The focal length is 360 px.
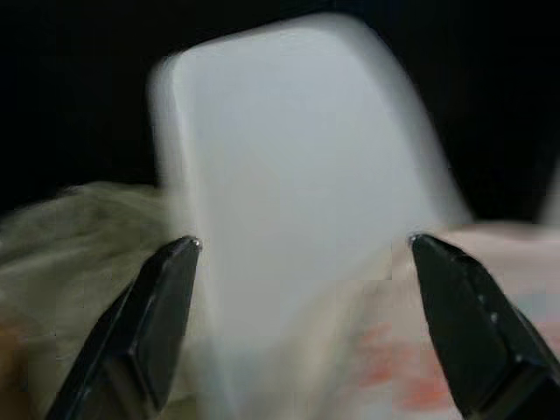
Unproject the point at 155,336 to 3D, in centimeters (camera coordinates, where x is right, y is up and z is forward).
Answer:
(-2.8, -2.8, 7.7)

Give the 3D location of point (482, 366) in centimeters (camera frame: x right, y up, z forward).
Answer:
(4.1, -3.3, 7.4)

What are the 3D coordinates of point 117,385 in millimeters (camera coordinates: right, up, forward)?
(-32, -34, 69)

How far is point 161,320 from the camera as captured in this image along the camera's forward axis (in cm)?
8.0

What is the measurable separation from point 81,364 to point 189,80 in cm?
33.1

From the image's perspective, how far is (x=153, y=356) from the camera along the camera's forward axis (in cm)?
7.6

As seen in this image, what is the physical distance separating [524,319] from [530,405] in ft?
0.053

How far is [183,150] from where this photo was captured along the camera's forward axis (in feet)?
1.127

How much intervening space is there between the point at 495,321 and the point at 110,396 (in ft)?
0.254

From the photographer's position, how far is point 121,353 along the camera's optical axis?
2.64 inches

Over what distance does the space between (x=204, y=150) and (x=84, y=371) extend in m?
0.310

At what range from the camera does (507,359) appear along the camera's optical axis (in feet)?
0.217

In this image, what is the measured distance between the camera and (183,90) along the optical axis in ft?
1.142

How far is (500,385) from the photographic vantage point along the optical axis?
0.224ft

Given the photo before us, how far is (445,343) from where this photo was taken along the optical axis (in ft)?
0.299

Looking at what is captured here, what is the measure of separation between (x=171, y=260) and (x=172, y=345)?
0.021 m

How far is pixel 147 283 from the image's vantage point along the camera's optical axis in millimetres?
80
